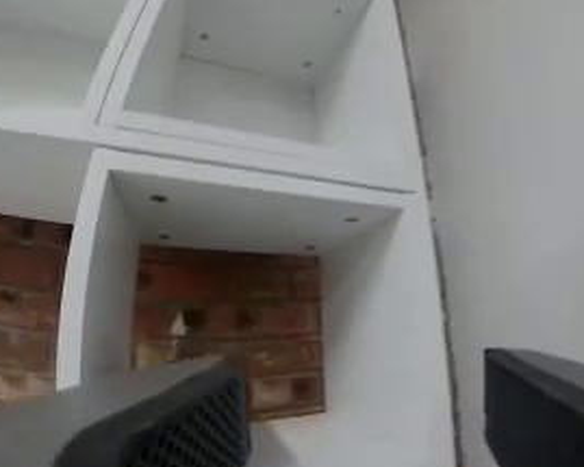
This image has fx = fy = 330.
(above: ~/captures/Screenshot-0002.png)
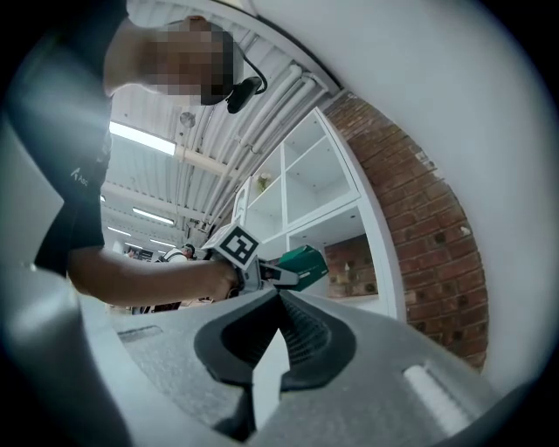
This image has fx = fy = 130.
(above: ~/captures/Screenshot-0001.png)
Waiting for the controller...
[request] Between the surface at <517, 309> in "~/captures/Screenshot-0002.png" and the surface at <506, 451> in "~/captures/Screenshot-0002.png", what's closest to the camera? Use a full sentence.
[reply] Of the surface at <517, 309> in "~/captures/Screenshot-0002.png" and the surface at <506, 451> in "~/captures/Screenshot-0002.png", the one in front from the camera's view is the surface at <506, 451> in "~/captures/Screenshot-0002.png".
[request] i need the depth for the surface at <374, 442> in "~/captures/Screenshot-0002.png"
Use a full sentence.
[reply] Relative to the camera, the surface at <374, 442> in "~/captures/Screenshot-0002.png" sits at a depth of 33.7 cm.
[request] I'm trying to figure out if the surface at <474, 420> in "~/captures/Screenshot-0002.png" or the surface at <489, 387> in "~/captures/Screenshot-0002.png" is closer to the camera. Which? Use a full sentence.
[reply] The nearer to the camera, of the surface at <474, 420> in "~/captures/Screenshot-0002.png" and the surface at <489, 387> in "~/captures/Screenshot-0002.png", is the surface at <489, 387> in "~/captures/Screenshot-0002.png".
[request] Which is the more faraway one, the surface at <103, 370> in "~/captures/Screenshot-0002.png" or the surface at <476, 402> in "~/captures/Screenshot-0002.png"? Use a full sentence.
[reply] Between the surface at <103, 370> in "~/captures/Screenshot-0002.png" and the surface at <476, 402> in "~/captures/Screenshot-0002.png", the more distant from the lens is the surface at <476, 402> in "~/captures/Screenshot-0002.png".
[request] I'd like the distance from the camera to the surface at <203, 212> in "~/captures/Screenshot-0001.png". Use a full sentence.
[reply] Seen from the camera, the surface at <203, 212> in "~/captures/Screenshot-0001.png" lies at a depth of 359.9 cm.
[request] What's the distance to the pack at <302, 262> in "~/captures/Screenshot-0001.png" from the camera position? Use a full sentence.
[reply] The pack at <302, 262> in "~/captures/Screenshot-0001.png" sits 28.0 cm from the camera.
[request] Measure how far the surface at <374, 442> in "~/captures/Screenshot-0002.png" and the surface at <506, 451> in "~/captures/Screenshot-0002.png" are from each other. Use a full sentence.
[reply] Taking depth into account, the surface at <374, 442> in "~/captures/Screenshot-0002.png" and the surface at <506, 451> in "~/captures/Screenshot-0002.png" are 32.1 cm apart.
